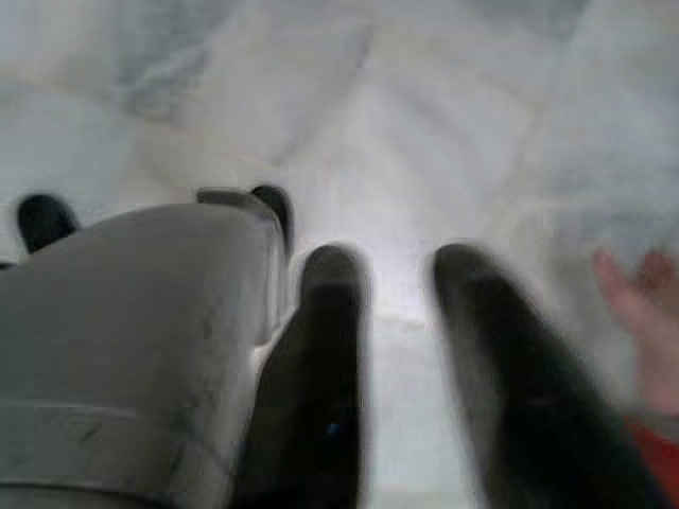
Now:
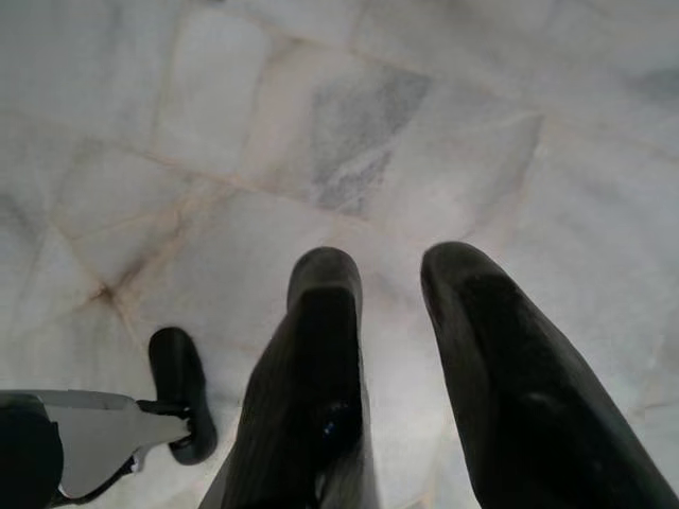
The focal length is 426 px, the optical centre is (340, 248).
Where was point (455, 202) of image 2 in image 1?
[277, 113]
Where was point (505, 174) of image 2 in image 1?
[332, 85]
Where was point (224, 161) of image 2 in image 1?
[3, 48]
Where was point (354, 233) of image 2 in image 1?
[166, 143]
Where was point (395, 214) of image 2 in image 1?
[211, 123]
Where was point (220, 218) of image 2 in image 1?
[4, 118]
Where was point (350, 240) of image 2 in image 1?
[161, 149]
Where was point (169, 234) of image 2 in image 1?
out of view
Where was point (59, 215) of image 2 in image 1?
out of view
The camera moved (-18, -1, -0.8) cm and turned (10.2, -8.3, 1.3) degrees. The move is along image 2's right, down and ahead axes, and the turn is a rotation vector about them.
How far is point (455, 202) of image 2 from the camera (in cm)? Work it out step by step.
In image 1: (277, 113)
Lens distortion: small
With the camera's turn undone = (277, 113) rotated by (-10.2, 8.3, -1.3) degrees = (338, 195)
Disparity in x = 338 - 455 = -117 px
Pixels from centre = 338 - 340 = -2 px
Depth = (focal length * move right - pixels from centre * move ahead) / disparity = (426 * (-18) - (-2) * (-0.8)) / (-117) = (-7668 - 1.6) / (-117) = -7669.6 / (-117) = 65.6 cm
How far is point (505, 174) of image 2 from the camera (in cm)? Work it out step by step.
In image 1: (332, 85)
Lens distortion: small
With the camera's turn undone = (332, 85) rotated by (-10.2, 8.3, -1.3) degrees = (390, 166)
Disparity in x = 390 - 505 = -115 px
Pixels from centre = 390 - 340 = 50 px
Depth = (focal length * move right - pixels from centre * move ahead) / disparity = (426 * (-18) - 50 * (-0.8)) / (-115) = (-7668 - (-40)) / (-115) = -7628 / (-115) = 66.3 cm
